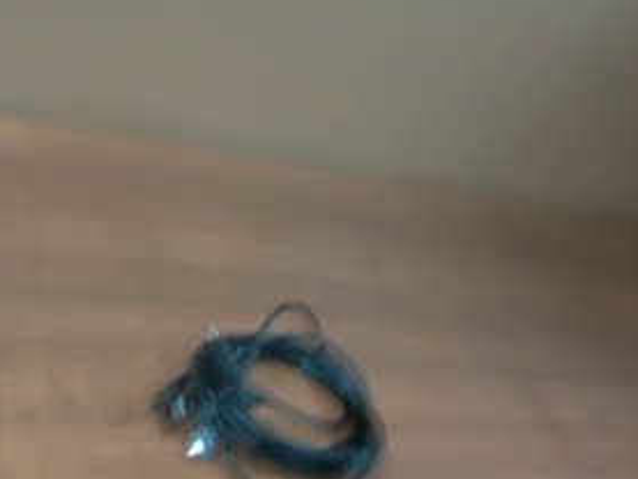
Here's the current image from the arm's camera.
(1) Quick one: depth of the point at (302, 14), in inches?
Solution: about 25.6 inches
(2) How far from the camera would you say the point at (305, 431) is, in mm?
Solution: about 421 millimeters
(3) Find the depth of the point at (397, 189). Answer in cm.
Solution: about 78.0 centimeters
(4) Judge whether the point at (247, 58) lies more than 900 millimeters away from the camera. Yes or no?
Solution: no
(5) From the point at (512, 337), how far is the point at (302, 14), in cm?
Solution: about 31.7 centimeters
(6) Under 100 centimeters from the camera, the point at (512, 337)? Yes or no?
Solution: yes
